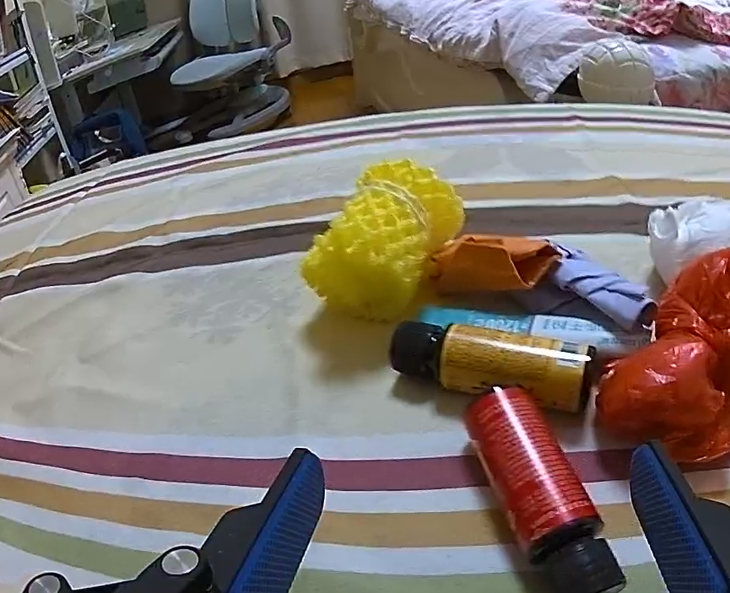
how about the yellow-labelled bottle at (x=494, y=365), is it farther than 400 mm from the camera
(yes/no)
no

Work out whether the striped table at (x=131, y=349) or the red bottle at (x=535, y=492) is the more distant one.
the striped table

camera to the spot at pixel (x=154, y=262) distance pls
Measure in mm. A rough figure will do.
about 299 mm

